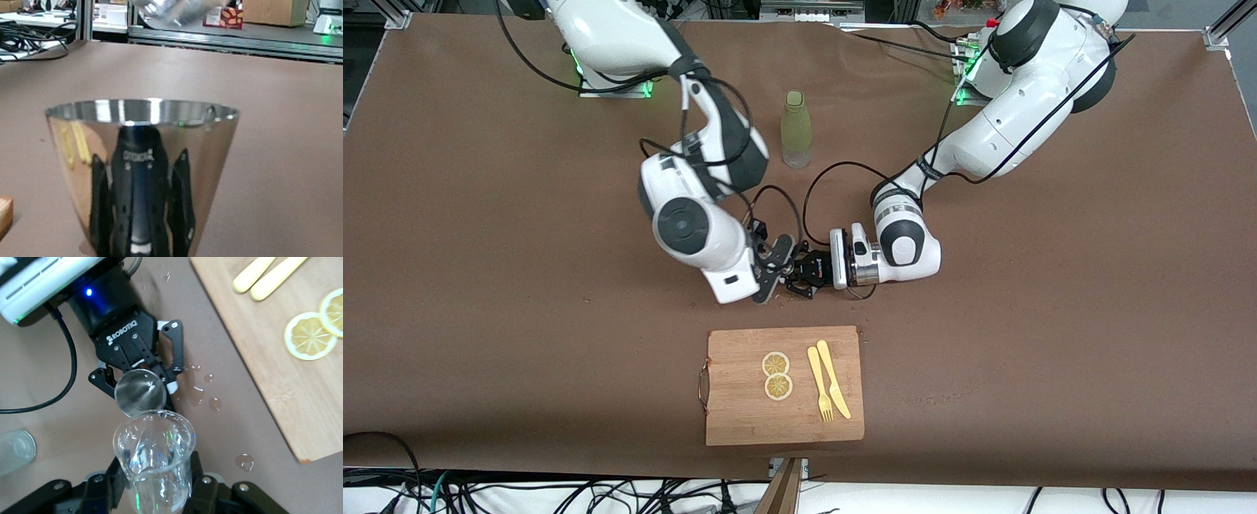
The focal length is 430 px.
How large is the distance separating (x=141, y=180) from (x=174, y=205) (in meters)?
0.011

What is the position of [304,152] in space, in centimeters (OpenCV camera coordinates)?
(15.4, 2.7, 50.0)

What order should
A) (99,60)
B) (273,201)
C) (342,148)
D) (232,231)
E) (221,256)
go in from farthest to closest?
(99,60), (342,148), (273,201), (232,231), (221,256)

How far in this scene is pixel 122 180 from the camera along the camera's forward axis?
111mm

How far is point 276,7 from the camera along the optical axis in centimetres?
262.2

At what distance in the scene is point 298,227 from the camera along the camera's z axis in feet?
1.096

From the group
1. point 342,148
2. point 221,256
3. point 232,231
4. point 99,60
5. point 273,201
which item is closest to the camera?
point 221,256

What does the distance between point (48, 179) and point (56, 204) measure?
0.149 feet

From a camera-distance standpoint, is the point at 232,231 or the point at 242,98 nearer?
the point at 232,231

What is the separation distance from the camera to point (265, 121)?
60.6cm

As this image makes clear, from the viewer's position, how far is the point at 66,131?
0.112 m

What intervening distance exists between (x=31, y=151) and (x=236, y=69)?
0.656 m

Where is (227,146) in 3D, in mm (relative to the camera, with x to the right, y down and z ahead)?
(16, 5, 126)

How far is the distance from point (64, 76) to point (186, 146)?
0.717 m

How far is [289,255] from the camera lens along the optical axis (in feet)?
0.975

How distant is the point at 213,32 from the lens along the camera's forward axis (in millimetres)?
1942

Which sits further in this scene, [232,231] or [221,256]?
[232,231]

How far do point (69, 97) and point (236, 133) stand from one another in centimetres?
26.5

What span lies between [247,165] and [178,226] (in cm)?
34.3

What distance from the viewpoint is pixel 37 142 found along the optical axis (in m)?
0.463

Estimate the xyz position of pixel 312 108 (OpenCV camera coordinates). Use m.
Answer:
(0.230, -0.033, 0.700)

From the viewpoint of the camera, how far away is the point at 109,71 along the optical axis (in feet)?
2.867

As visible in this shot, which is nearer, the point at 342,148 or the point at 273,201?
the point at 273,201
